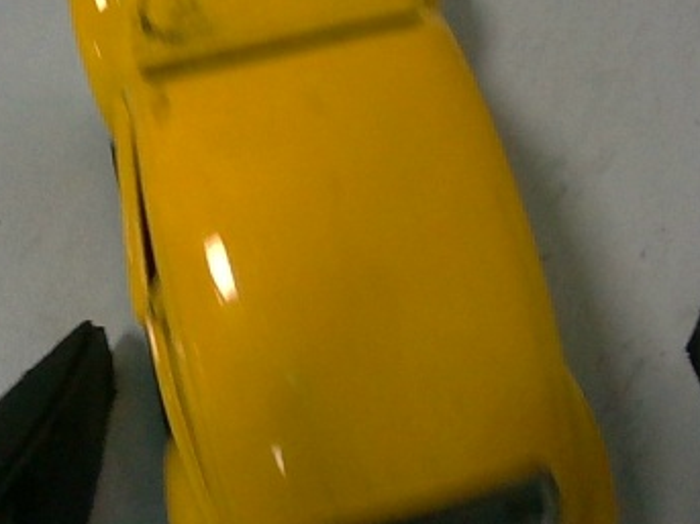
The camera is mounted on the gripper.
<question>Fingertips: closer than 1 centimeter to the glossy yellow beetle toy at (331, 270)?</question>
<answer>No.</answer>
